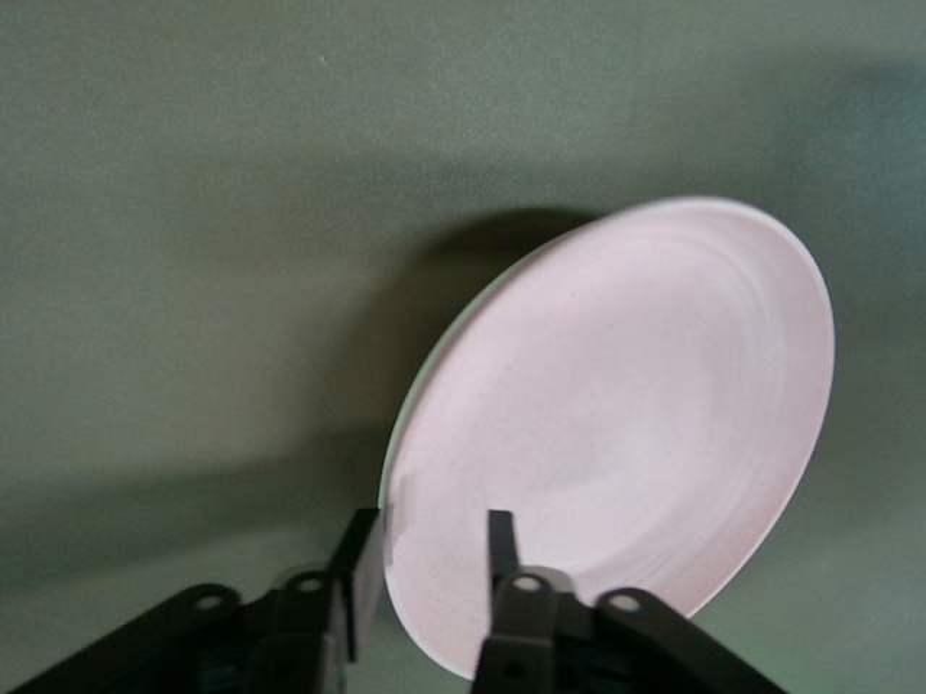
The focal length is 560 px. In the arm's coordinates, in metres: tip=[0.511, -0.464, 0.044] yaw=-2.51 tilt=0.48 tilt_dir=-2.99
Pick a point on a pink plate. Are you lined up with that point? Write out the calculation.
Pink plate: pixel (625, 396)
Where the gripper would land: (407, 524)
Gap right in the image ≈ 0.096 m
Gap up in the image ≈ 0.024 m
Image right, in the arm's axes = (cos(yaw), sin(yaw)) = (cos(-2.51), sin(-2.51)) = (-0.807, -0.590)
Image up, in the arm's axes = (-sin(yaw), cos(yaw)) = (0.590, -0.807)
Move = gap right × image right + gap up × image up = 0.096 × (-0.807, -0.590) + 0.024 × (0.590, -0.807) = (-0.063, -0.076) m
Goal = tip + move = (0.511, -0.464) + (-0.063, -0.076) = (0.448, -0.540) m
Length of the move = √((-0.063)² + (-0.076)²) = 0.099 m
Lined up (within 0.02 m)? 0.099 ≥ 0.02, so no
